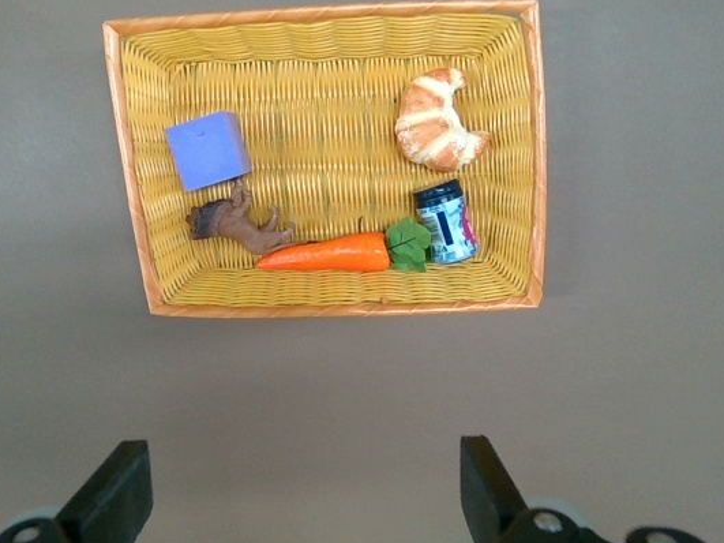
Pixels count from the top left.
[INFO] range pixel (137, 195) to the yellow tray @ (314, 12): 234mm
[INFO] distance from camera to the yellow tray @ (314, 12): 449mm
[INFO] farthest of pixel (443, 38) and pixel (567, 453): Pixel (567, 453)
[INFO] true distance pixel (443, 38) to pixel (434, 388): 363mm
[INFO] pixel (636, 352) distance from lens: 585mm
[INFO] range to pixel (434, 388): 595mm
